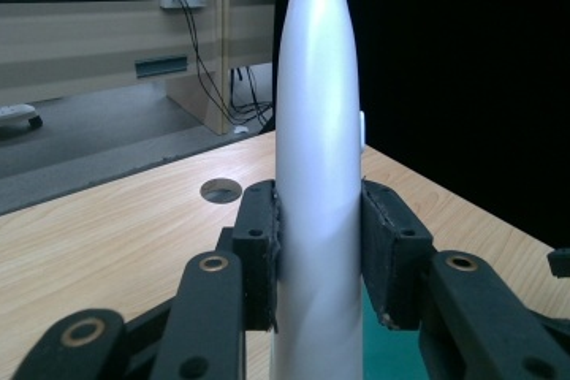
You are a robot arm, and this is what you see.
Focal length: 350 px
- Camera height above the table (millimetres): 250
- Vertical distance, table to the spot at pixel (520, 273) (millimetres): 0
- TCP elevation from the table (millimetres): 178
